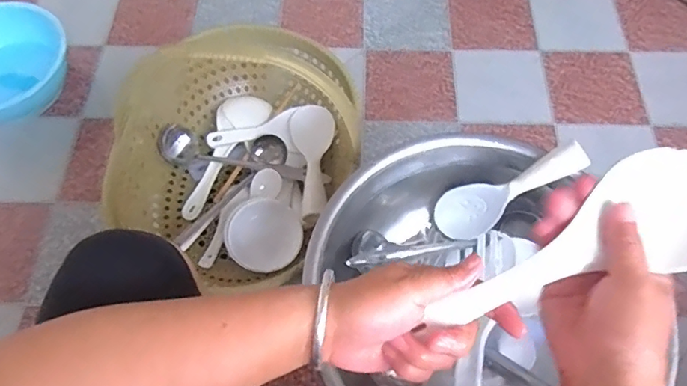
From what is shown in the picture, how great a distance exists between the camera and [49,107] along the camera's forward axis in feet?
3.236

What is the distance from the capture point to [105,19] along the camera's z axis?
1.199 m

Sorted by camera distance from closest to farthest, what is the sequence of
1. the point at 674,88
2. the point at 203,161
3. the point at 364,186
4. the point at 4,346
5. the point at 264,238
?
the point at 4,346, the point at 364,186, the point at 264,238, the point at 203,161, the point at 674,88

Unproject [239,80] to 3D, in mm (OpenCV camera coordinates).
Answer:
(-167, -181, 792)

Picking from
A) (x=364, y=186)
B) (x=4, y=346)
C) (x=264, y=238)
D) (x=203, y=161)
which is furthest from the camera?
(x=203, y=161)

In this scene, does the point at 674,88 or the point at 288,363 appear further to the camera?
the point at 674,88

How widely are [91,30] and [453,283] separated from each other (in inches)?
47.22

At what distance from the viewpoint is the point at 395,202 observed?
2.020 feet

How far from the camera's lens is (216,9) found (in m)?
1.056

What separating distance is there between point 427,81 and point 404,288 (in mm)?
771

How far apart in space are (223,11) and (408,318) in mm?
928

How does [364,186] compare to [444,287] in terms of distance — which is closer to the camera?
[444,287]

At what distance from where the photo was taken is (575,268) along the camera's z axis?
0.326 metres

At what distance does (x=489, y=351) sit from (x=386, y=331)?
0.315 meters

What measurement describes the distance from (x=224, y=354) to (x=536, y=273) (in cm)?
20.8

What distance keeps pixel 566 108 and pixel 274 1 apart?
26.06 inches

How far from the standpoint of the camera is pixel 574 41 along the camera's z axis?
3.439 ft

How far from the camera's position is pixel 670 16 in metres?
1.085

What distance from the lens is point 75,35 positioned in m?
1.185

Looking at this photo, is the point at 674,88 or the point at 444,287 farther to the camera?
the point at 674,88

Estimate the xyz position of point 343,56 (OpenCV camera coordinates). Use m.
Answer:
(0.001, -0.286, 1.030)

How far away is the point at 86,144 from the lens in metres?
0.947

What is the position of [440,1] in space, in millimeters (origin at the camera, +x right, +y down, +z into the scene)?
(218, -430, 1107)
